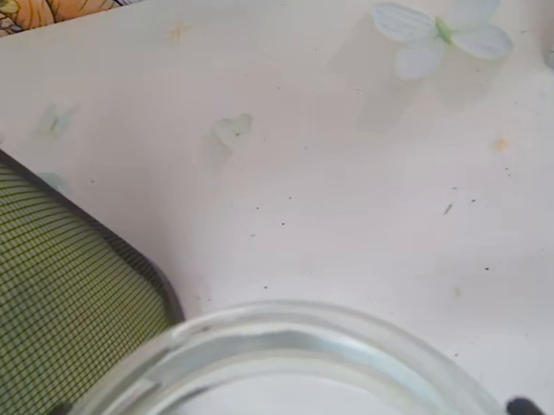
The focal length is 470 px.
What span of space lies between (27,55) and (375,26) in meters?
0.372

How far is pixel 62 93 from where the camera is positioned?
46.9 centimetres

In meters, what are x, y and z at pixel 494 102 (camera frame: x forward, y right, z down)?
(0.338, 0.161, -0.073)

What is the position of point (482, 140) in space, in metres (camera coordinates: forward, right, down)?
(0.332, 0.148, -0.046)

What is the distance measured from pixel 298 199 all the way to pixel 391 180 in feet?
0.234

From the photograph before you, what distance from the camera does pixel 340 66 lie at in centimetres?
38.8

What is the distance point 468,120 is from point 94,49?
1.211 ft

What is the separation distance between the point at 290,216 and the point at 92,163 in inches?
7.85

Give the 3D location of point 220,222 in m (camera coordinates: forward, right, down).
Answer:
(0.374, -0.044, 0.009)

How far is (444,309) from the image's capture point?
30.5 cm

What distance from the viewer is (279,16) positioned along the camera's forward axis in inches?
16.71

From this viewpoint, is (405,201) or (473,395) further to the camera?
(405,201)

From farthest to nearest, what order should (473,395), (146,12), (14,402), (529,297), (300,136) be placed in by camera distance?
(146,12) > (300,136) > (529,297) > (14,402) > (473,395)

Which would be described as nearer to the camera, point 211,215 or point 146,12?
point 211,215

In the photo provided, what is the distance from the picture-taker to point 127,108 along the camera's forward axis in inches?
17.32

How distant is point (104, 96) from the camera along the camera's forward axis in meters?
0.452

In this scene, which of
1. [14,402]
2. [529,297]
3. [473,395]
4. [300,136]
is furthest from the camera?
[300,136]

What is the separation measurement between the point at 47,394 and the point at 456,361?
0.224m

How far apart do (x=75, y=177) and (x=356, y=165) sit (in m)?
0.257

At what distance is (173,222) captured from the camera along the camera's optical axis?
38.8 cm

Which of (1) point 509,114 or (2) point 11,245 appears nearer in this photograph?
(2) point 11,245

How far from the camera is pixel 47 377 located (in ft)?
0.743

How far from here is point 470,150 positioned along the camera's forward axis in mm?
332
